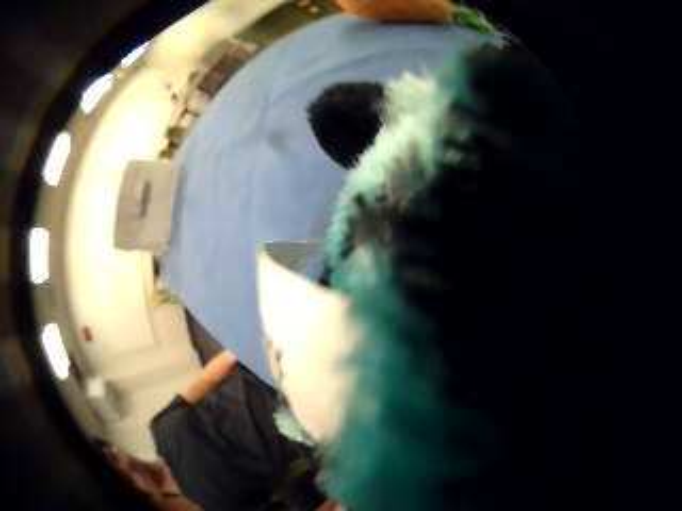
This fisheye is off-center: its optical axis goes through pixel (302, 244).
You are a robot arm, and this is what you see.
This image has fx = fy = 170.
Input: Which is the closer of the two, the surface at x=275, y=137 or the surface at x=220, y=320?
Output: The surface at x=275, y=137
